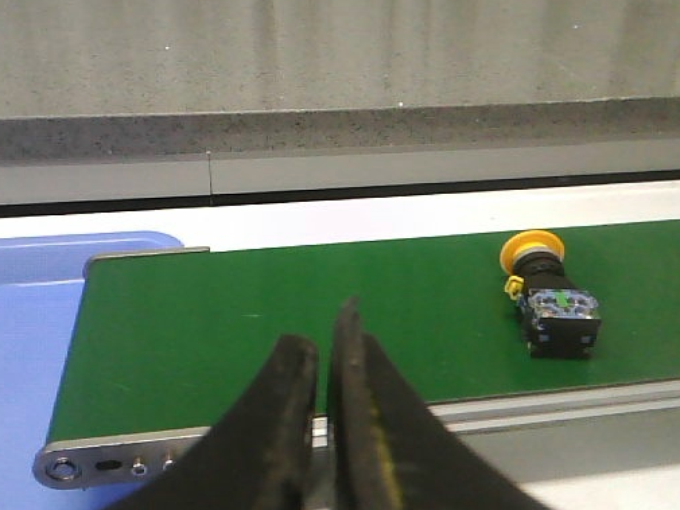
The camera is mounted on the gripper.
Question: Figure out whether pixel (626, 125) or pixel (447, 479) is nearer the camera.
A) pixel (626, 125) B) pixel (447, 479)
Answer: B

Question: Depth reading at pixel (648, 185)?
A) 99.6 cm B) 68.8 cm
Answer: B

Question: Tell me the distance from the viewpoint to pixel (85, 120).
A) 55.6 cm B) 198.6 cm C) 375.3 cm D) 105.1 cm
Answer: A

